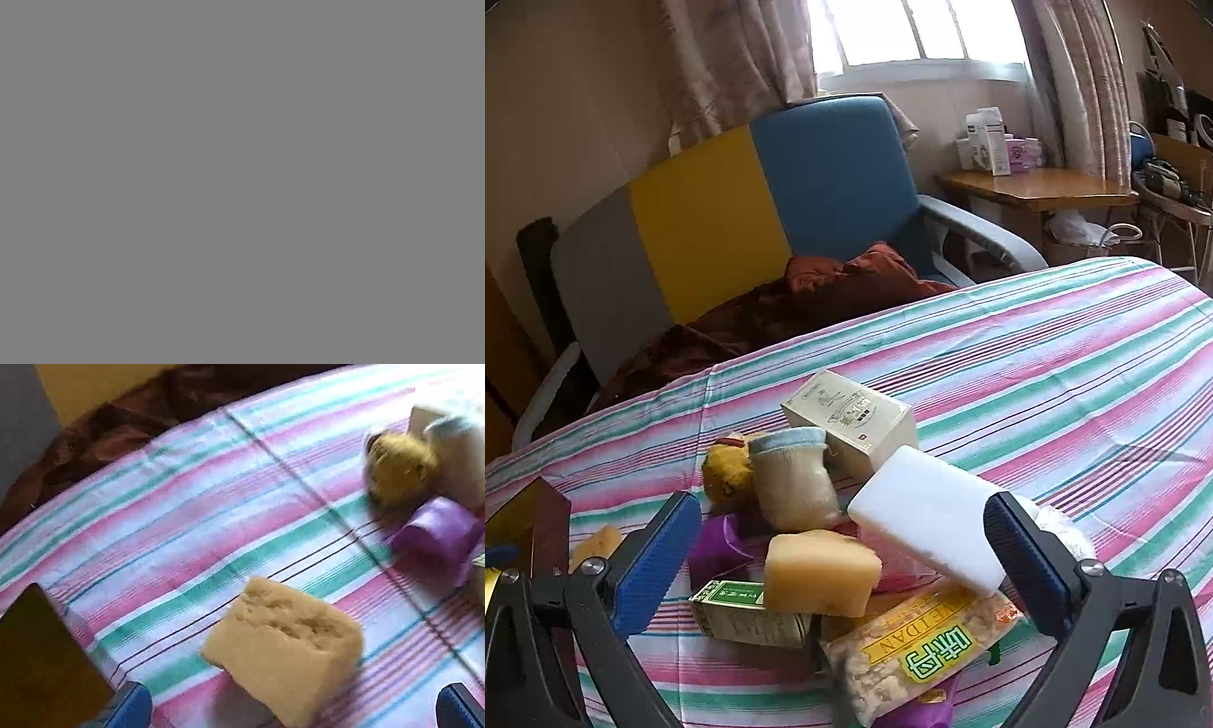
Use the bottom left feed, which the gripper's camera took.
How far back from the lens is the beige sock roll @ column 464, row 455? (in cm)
It's 21.3 cm away.
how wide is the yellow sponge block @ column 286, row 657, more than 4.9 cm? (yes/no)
yes
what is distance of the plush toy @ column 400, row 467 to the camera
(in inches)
8.7 in from the camera.
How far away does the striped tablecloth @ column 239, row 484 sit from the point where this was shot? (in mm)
I'd estimate 270 mm.
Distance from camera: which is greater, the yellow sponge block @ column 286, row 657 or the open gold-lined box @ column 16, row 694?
I think the open gold-lined box.
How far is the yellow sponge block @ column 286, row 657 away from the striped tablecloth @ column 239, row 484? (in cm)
Straight line: 16.6 cm.
